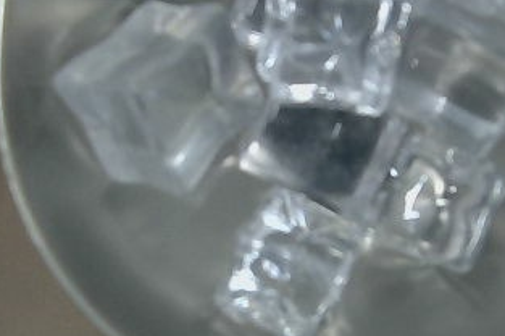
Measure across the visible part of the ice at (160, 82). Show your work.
Real size ≈ 4.0 cm
Edge pixels: (124, 23), (211, 165)
Apparent size = √((211 − 124)² + (165 − 23)²) = 167 px
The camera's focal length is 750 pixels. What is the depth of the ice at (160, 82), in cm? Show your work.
Depth = focal length × real size ÷ apparent size = 750 × 4.0 ÷ 167 = 18.0 cm
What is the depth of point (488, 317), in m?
0.151
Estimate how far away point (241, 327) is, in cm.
14.7
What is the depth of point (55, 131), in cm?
18.1
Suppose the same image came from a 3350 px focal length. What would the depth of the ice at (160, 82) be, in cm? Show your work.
Depth = focal length × real size ÷ apparent size = 3350 × 4.0 ÷ 167 = 80.2 cm
